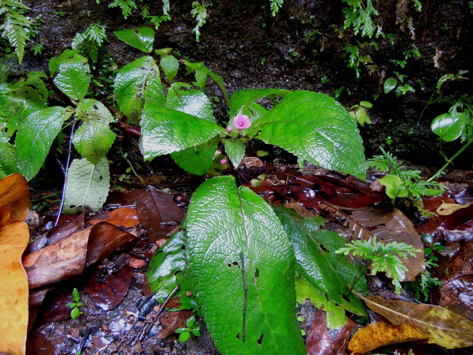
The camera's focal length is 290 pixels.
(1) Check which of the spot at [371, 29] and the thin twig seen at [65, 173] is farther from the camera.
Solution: The spot at [371, 29]
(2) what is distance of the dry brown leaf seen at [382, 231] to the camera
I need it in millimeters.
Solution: 269 millimeters
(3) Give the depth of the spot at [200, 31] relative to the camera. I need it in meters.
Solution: 0.35 meters
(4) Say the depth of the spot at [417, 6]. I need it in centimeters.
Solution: 35 centimeters
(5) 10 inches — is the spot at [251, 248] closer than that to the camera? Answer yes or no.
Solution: Yes
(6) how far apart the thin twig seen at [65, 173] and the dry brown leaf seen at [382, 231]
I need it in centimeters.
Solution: 32 centimeters
